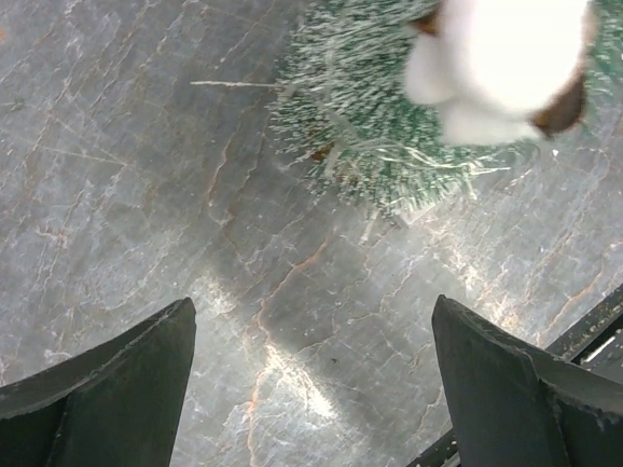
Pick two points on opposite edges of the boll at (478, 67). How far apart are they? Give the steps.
True size ≈ 4.1 cm
Edge pixels: (404, 67), (583, 67)
Size in the image = 583 - 404 = 179 px
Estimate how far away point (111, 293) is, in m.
0.335
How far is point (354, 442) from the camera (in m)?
0.366
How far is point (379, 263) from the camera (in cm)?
35.9
